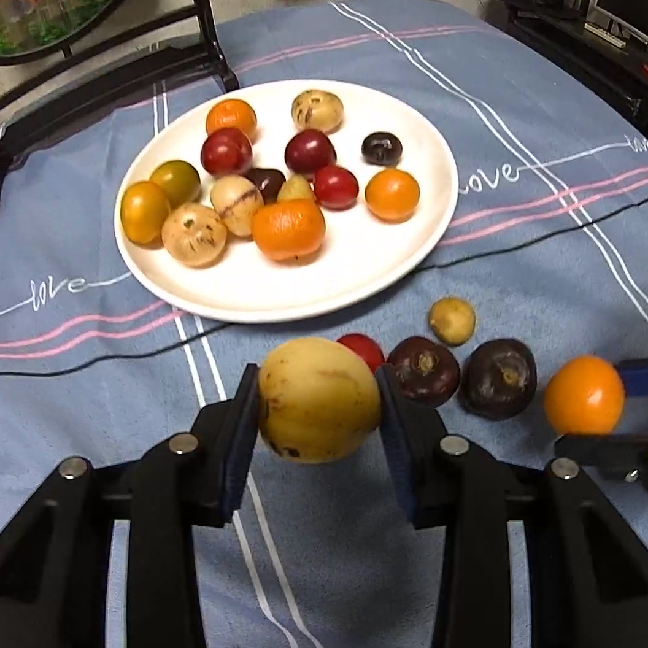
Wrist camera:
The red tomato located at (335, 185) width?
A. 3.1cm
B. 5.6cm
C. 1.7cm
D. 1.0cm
A
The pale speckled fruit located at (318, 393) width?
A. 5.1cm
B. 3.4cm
B
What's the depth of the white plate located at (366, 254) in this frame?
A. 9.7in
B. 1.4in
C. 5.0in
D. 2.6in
A
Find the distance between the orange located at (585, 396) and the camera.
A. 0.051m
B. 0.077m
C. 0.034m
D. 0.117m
D
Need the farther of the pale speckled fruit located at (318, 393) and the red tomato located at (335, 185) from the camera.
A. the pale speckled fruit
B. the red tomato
B
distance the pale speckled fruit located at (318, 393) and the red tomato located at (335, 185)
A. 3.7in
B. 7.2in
B
